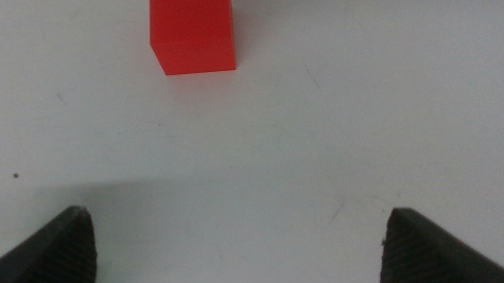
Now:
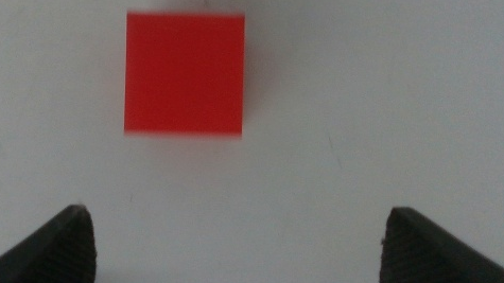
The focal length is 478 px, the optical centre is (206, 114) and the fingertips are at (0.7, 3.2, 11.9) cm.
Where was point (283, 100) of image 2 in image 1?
[267, 44]
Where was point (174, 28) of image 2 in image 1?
out of view
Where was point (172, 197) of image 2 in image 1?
[189, 120]
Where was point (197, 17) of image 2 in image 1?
out of view
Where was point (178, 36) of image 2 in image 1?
out of view
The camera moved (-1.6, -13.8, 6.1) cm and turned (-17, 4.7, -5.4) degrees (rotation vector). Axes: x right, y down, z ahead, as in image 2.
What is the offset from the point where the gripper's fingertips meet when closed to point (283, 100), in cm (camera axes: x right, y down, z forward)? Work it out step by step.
Match in image 1: (267, 44)
Lens distortion: small
With the camera's turn undone = (267, 44) rotated by (17, -4.7, 5.4) degrees = (245, -106)
Shift in y = -106 - 100 = -206 px
Pixels from centre = -106 - 114 = -220 px
Depth = (focal length * move down - pixels from centre * move ahead) / shift = (478 * (-13.8) - (-220) * 6.1) / (-206) = (-6596.4 - (-1342)) / (-206) = -5254.4 / (-206) = 25.5 cm
Right of the camera = (x - centre x) * depth / focal length = (283 - 206) * 25.5 / 478 = 4.1 cm
Down from the camera = (y - centre y) * depth / focal length = (100 - 114) * 25.5 / 478 = -0.7 cm
From the fingertips = (right, down, depth) - fingertips = (4.1, -0.7, 25.5) - (0.7, 3.2, 11.9) = (3.4, -3.9, 13.6) cm
Between the fingers? no
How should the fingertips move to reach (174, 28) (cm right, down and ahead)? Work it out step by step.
Match in image 1: out of view, so can't triangulate
Depth ~ 20.2 cm
Right of the camera = (x - centre x) * depth / focal length = (174 - 206) * 20.2 / 478 = -1.4 cm
Down from the camera = (y - centre y) * depth / focal length = (28 - 114) * 20.2 / 478 = -3.6 cm
From the fingertips = (right, down, depth) - fingertips = (-1.4, -3.6, 20.2) - (0.7, 3.2, 11.9) = (-2.1, -6.8, 8.3) cm
Between the fingers? no
